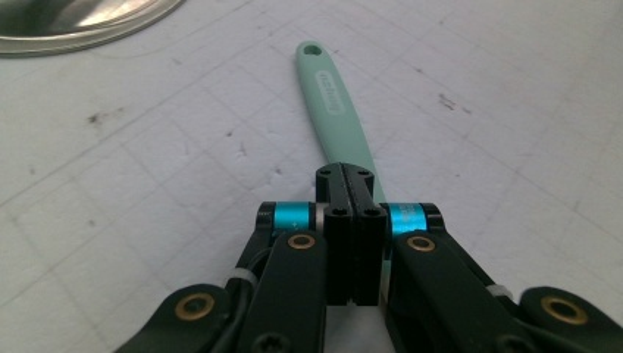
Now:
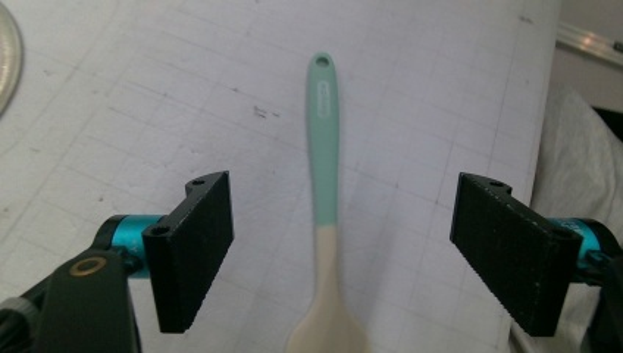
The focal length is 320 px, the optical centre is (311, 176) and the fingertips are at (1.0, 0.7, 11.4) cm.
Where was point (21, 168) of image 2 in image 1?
[155, 74]
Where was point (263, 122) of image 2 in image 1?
[450, 114]
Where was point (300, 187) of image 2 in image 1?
[490, 206]
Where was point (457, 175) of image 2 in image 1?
out of view
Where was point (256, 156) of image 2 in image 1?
[436, 149]
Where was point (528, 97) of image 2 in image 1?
out of view
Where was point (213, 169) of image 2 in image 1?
[380, 146]
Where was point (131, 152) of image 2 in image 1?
[281, 95]
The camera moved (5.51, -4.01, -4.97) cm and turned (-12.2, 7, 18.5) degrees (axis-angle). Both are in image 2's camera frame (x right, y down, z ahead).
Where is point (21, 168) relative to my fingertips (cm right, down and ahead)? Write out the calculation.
Match in image 1: (155, 74)
Lens distortion: small
With the camera's turn undone = (155, 74) rotated by (12.2, -7, -18.5) degrees = (47, 55)
Parallax in y = 55 - 168 = -113 px
Pixels from centre = 55 - 176 = -121 px
Depth = (focal length × move down - pixels from centre × move ahead) / parallax = (320 × (-4.01) - (-121) × (-4.97)) / (-113) = (-1283.2 - 601.37) / (-113) = -1884.57 / (-113) = 16.7 cm
Right of the camera ≈ -15.3 cm
Down from the camera ≈ -0.4 cm
Offset = (right, down, depth) - fingertips = (-15.3, -0.4, 16.7) - (1.0, 0.7, 11.4) = (-16.3, -1.1, 5.3) cm
Is that point where the fingertips would close? no
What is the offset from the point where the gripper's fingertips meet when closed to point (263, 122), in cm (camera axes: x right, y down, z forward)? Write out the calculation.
Match in image 1: (450, 114)
Lens distortion: small
With the camera's turn undone = (450, 114) rotated by (12.2, -7, -18.5) degrees = (377, 7)
Parallax in y = 7 - 122 = -115 px
Pixels from centre = 7 - 176 = -169 px
Depth = (focal length × move down - pixels from centre × move ahead) / parallax = (320 × (-4.01) - (-169) × (-4.97)) / (-115) = (-1283.2 - 839.93) / (-115) = -2123.13 / (-115) = 18.5 cm
Right of the camera = (x - centre x) × depth / focal length = (263 - 311) × 18.5 / 320 = -2.8 cm
Down from the camera = (y - centre y) × depth / focal length = (122 - 176) × 18.5 / 320 = -3.1 cm
Offset = (right, down, depth) - fingertips = (-2.8, -3.1, 18.5) - (1.0, 0.7, 11.4) = (-3.8, -3.8, 7.1) cm
Is that point where the fingertips would close? no
